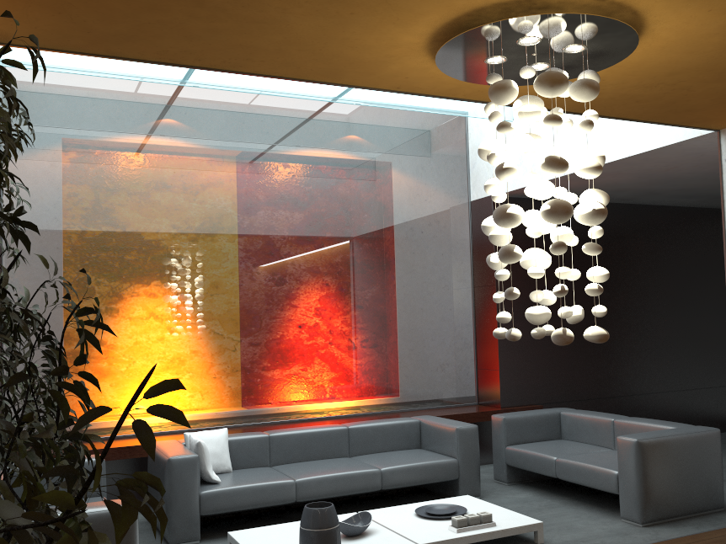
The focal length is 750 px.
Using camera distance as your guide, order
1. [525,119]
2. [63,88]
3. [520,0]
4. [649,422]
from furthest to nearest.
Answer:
[63,88], [649,422], [525,119], [520,0]

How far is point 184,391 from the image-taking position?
736 cm

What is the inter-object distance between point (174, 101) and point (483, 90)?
13.2 feet

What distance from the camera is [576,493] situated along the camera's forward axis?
22.0 ft

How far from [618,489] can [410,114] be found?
479 centimetres

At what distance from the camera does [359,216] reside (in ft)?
27.2

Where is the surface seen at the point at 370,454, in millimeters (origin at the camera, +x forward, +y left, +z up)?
(6912, -67, -1693)

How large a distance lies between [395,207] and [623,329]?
3.26m

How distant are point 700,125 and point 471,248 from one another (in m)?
3.63

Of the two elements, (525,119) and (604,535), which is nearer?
(525,119)

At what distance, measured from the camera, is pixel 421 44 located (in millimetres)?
3781

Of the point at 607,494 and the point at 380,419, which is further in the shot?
the point at 380,419

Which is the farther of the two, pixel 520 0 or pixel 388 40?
pixel 388 40

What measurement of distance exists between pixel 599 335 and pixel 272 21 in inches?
82.6

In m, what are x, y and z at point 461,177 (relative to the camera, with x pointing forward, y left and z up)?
(8.88, -1.18, 1.13)

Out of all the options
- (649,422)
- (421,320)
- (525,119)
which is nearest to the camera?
(525,119)

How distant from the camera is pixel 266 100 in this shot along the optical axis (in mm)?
7945

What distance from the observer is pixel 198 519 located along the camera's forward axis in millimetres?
5599

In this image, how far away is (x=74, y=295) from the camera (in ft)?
23.0

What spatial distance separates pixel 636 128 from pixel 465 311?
3099mm

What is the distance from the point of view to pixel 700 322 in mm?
9681

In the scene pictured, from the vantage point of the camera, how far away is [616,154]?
21.9 ft

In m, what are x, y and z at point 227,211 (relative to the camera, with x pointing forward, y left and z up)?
(7.68, 1.38, 0.61)
